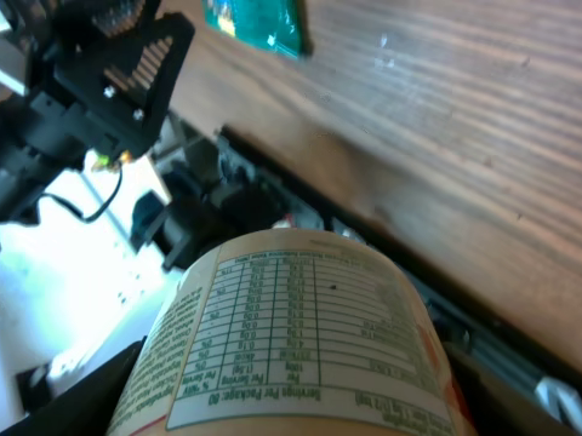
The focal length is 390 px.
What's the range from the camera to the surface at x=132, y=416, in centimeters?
about 6.3 cm
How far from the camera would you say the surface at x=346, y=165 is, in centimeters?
about 36.6 cm
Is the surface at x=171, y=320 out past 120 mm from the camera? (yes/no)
no
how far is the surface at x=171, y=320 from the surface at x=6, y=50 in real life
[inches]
about 9.2 in
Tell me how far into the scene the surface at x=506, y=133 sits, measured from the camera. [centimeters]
about 21.6 cm
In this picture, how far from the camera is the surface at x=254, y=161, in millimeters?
about 504 mm
